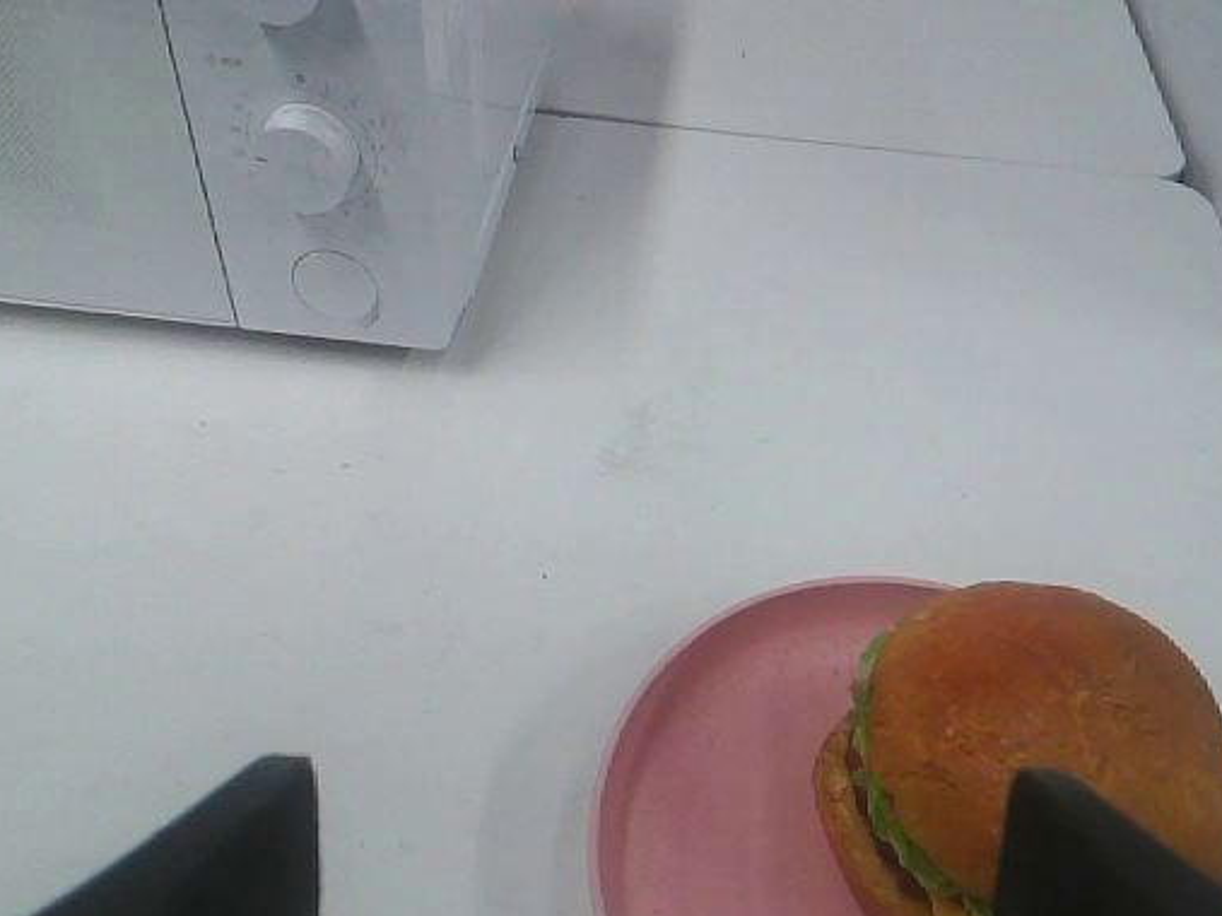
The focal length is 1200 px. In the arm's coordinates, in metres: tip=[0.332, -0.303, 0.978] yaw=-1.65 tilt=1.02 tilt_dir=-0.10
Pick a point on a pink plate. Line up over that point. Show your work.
Pink plate: pixel (724, 847)
Spot straight below the gripper: below the picture
Offset right in the picture ≈ 0.035 m
Offset up in the picture ≈ 0.104 m
Picture right, in the arm's axes = (cos(yaw), sin(yaw)) = (cos(-1.65), sin(-1.65)) = (-0.079, -0.997)
Picture up, in the arm's axes = (-sin(yaw), cos(yaw)) = (0.997, -0.079)
Move = offset right · picture right + offset up · picture up = 0.035 · (-0.079, -0.997) + 0.104 · (0.997, -0.079) = (0.101, -0.043) m
Goal = tip + move = (0.332, -0.303) + (0.101, -0.043) = (0.433, -0.346) m
Length of the move = √(0.101² + (-0.043)²) = 0.110 m
Lined up before moving (within 0.02 m)? 0.110 ≥ 0.02, so no
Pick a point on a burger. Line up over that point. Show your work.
Burger: pixel (1035, 724)
Spot straight below the gripper: below the picture
Offset right in the picture ≈ 0.106 m
Offset up in the picture ≈ 0.101 m
Picture right, in the arm's axes = (cos(yaw), sin(yaw)) = (cos(-1.65), sin(-1.65)) = (-0.079, -0.997)
Picture up, in the arm's axes = (-sin(yaw), cos(yaw)) = (0.997, -0.079)
Move = offset right · picture right + offset up · picture up = 0.106 · (-0.079, -0.997) + 0.101 · (0.997, -0.079) = (0.092, -0.114) m
Goal = tip + move = (0.332, -0.303) + (0.092, -0.114) = (0.424, -0.417) m
Length of the move = √(0.092² + (-0.114)²) = 0.146 m
Lined up before moving (within 0.02 m)? 0.146 ≥ 0.02, so no
